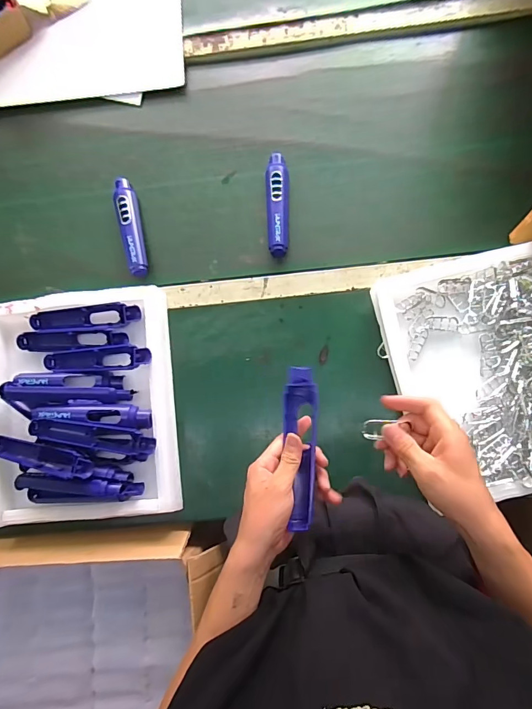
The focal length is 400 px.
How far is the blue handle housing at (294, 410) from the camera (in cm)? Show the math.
Endpoints: (301, 367), (300, 532)
Actual size ≈ 17.8 cm
Size in pixels = √((301 - 300)² + (532 - 367)²) = 165 px
Depth = focal length · actual size / size in pixels = 400 · 17.8 / 165 = 43.2 cm
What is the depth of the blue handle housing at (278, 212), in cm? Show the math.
Endpoints: (277, 152), (277, 259)
Actual size ≈ 17.7 cm
Size in pixels = 259 - 152 = 107 px
Depth = focal length · actual size / size in pixels = 400 · 17.7 / 107 = 66.2 cm
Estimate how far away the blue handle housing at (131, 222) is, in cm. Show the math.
Endpoints: (122, 177), (139, 278)
Actual size ≈ 17.1 cm
Size in pixels = √((139 - 122)² + (278 - 177)²) = 102 px
Depth = focal length · actual size / size in pixels = 400 · 17.1 / 102 = 67.1 cm
